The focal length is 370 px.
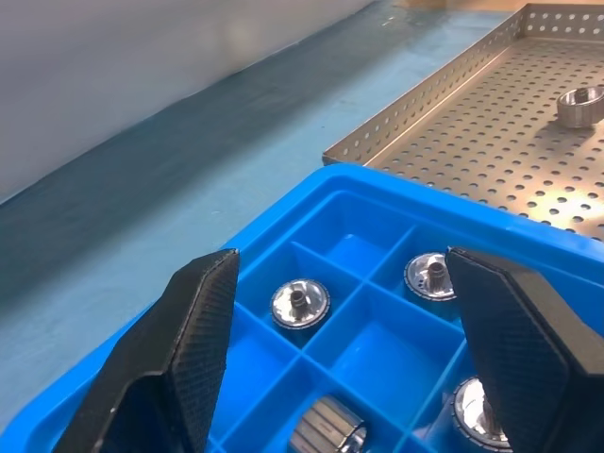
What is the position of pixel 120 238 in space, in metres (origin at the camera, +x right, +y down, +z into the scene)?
(-0.170, 0.008, 0.338)

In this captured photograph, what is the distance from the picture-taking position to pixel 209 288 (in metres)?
0.079

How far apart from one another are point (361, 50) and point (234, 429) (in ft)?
1.849

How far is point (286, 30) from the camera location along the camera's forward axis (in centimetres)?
59.4

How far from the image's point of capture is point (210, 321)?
0.078m

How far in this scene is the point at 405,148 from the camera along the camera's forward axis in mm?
350

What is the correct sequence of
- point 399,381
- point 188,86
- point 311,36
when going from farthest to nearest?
point 311,36 → point 188,86 → point 399,381

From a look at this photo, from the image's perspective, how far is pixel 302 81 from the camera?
52.0 cm

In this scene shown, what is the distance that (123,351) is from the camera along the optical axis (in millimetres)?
63

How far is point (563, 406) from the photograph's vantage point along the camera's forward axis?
0.198ft

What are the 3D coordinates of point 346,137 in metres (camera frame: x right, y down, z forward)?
(0.037, -0.081, 0.322)

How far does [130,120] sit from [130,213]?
0.176m

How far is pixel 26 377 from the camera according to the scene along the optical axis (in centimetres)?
24.4

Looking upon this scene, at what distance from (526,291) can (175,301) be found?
0.227 ft

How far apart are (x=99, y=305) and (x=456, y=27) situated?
0.611m

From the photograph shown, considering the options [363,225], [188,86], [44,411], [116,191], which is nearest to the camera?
[44,411]

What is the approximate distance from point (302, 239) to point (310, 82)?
35.5cm

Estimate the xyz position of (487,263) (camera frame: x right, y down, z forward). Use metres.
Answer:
(0.042, 0.008, 0.083)

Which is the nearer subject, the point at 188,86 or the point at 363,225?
the point at 363,225

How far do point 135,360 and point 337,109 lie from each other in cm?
41.5

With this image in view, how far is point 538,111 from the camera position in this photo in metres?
0.357

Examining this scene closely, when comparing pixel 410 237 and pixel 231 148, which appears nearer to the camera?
pixel 410 237

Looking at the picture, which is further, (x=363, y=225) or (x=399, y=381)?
(x=363, y=225)
